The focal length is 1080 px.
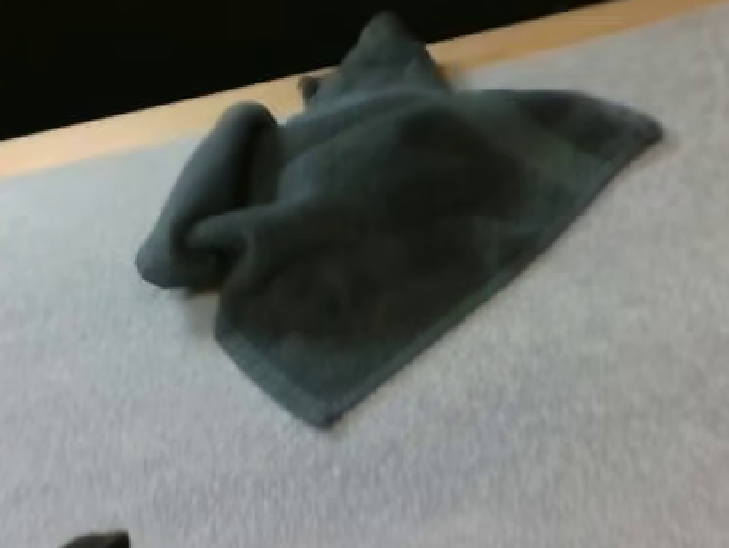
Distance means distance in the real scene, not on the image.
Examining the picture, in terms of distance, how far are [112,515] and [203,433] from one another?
2.18 inches

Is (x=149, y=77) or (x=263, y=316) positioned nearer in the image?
(x=263, y=316)

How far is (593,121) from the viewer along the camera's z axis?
1.995ft

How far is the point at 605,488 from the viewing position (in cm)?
43.5

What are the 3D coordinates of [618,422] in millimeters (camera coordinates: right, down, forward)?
(109, 64, 458)

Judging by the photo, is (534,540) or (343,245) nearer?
(534,540)

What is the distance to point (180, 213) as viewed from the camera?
574 mm

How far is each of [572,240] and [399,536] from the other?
0.189 m

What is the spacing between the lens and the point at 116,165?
2.435ft

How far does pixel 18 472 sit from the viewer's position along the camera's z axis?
1.785 ft

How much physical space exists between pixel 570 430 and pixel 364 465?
0.092 m

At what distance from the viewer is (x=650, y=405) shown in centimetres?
46.1

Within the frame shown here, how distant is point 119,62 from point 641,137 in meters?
0.707

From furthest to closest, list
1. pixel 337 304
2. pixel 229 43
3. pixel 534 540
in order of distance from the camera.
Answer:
1. pixel 229 43
2. pixel 337 304
3. pixel 534 540

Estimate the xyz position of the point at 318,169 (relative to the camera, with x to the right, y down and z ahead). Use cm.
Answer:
(-2.5, -5.6, 58.2)

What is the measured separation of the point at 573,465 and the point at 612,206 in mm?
166

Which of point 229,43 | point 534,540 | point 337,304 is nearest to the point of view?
point 534,540

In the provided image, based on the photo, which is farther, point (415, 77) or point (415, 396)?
point (415, 77)

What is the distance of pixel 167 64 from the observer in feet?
3.700

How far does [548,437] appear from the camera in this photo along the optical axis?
462 millimetres

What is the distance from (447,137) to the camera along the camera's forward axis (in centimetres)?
59.7

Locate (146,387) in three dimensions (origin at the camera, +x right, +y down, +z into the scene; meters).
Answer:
(-0.113, 0.059, 0.565)

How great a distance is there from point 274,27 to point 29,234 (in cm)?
42.1
